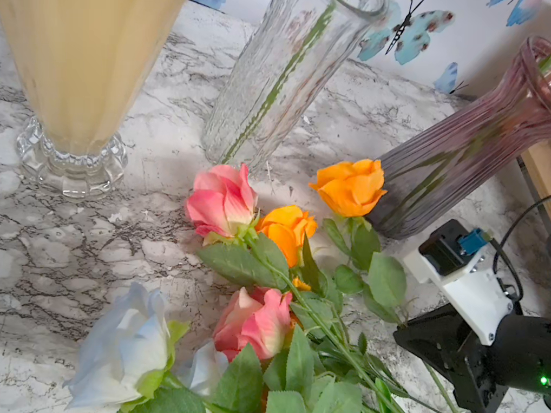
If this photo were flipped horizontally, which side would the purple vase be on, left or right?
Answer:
left
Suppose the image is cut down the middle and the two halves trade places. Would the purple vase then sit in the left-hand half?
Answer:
yes
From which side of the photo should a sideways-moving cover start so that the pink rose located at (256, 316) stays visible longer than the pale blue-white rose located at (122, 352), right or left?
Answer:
left
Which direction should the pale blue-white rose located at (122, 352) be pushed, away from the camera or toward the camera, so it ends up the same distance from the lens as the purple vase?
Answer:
away from the camera
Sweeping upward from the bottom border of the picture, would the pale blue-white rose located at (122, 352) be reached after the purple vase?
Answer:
no
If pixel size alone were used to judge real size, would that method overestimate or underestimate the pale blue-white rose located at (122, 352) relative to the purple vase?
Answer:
overestimate
